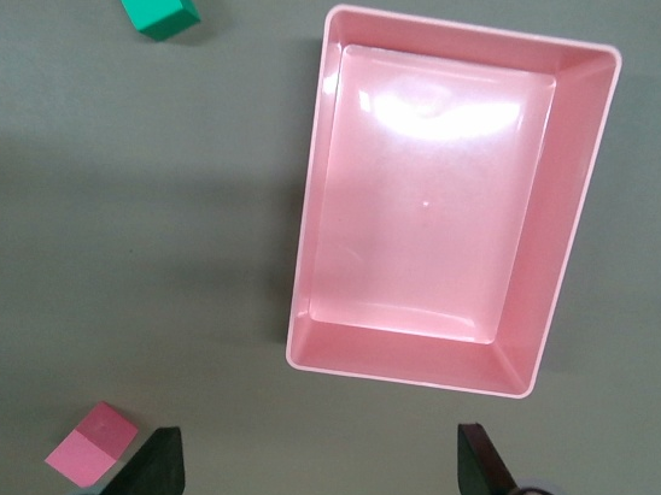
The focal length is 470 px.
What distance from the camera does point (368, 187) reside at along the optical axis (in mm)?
498

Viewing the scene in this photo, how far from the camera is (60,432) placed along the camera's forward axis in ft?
1.956

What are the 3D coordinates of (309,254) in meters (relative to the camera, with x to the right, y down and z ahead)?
(-0.021, 0.008, 0.474)

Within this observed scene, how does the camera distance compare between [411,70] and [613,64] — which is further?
[411,70]

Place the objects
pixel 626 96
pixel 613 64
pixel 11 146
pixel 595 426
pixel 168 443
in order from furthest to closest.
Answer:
pixel 595 426 > pixel 11 146 > pixel 626 96 > pixel 613 64 > pixel 168 443

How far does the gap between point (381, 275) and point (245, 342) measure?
0.180 m

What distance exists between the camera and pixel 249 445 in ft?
1.918

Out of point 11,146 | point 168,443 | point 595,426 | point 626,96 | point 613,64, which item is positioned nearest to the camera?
point 168,443

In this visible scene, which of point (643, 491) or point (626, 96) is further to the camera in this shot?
point (643, 491)

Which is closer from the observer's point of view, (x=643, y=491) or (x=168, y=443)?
(x=168, y=443)

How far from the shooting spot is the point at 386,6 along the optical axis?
45.7 centimetres

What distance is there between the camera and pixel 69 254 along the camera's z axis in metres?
0.539

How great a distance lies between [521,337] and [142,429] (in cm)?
46.9

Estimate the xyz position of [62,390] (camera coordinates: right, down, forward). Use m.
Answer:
(-0.331, 0.177, 0.581)

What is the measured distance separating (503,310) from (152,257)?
1.314 feet

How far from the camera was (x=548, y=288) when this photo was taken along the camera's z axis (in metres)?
0.424

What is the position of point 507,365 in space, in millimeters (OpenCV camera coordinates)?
(186, 125, 480)

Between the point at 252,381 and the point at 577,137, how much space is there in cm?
43.5

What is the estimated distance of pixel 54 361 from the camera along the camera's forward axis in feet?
1.878

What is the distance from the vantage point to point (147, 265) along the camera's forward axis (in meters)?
0.536

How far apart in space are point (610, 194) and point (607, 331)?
0.160 metres

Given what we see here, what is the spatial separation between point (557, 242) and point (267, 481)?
45.9cm

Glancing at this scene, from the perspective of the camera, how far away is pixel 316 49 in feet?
1.546
